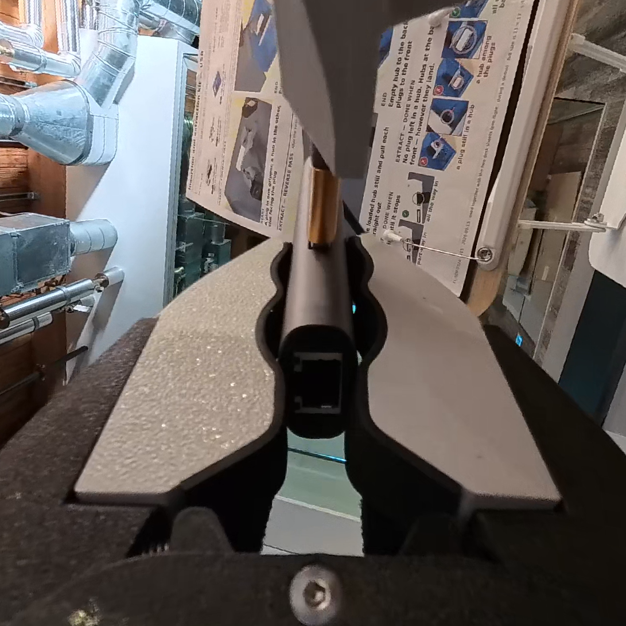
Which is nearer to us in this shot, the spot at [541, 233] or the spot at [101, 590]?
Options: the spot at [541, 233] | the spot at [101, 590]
the spot at [101, 590]
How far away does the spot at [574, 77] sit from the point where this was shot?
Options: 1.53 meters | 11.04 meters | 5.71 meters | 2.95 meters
2.95 meters
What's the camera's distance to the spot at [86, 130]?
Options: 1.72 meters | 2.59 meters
2.59 meters
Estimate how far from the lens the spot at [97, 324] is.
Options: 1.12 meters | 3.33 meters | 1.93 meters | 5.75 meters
3.33 meters
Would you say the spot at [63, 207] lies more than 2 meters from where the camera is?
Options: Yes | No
Yes
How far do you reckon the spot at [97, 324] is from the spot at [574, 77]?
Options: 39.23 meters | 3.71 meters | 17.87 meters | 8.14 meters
3.71 meters
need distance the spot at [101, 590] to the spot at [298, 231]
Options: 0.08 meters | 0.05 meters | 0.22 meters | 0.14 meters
0.08 meters
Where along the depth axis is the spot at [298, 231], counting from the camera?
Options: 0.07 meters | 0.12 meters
0.12 meters
